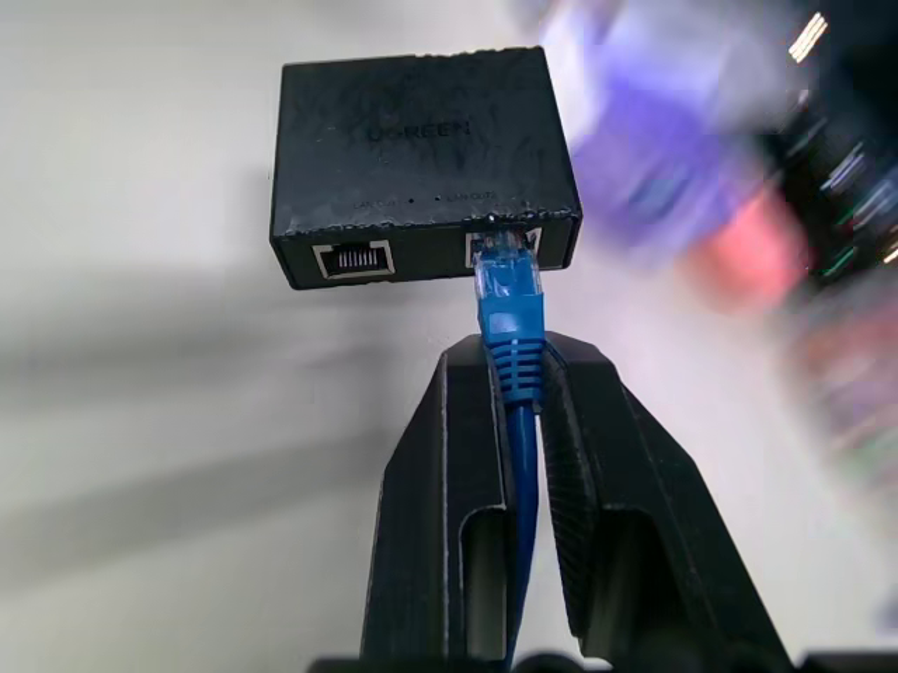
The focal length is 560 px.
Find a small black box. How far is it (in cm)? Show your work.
Position in the image: (410, 154)
Endpoints: (275, 178), (567, 156)
Size in pixels = sqrt((567 - 275)**2 + (178 - 156)**2) = 293 px
Actual size ~ 5.8 cm
Depth = focal length * actual size / size in pixels = 560 * 5.8 / 293 = 11.1 cm
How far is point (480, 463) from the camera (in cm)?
6.6
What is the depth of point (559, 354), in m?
0.089
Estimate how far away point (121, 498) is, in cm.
11.5
